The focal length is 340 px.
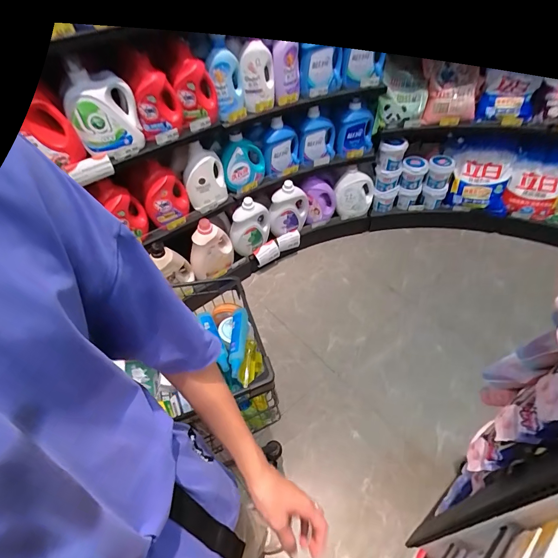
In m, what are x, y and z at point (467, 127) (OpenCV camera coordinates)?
(1.014, -0.816, 1.859)

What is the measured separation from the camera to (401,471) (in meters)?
1.33

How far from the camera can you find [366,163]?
1.93m

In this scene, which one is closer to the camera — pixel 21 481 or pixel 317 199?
pixel 21 481

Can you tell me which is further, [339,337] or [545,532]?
[339,337]

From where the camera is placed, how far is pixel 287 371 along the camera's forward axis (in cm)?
163.8

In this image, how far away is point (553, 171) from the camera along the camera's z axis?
6.249 feet

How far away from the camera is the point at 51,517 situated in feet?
0.77

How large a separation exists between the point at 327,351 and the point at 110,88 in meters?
1.37

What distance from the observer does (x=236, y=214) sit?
1723 mm

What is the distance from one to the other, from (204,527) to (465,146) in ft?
7.11

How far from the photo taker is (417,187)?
6.740 feet

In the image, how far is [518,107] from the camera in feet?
5.67

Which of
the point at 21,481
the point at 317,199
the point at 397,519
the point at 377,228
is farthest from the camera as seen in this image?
the point at 377,228

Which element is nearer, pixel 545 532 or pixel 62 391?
pixel 62 391

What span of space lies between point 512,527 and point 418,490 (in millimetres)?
795

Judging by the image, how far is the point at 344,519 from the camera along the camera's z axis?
1254 mm

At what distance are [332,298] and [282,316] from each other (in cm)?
29.0

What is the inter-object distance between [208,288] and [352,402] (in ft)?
2.86

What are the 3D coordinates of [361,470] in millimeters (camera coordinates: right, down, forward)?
(322, 746, 1344)

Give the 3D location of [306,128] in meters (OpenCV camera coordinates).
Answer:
(0.130, -0.716, 1.641)

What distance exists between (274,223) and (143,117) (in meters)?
0.85

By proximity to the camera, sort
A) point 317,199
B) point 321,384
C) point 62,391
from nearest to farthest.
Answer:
point 62,391 < point 321,384 < point 317,199
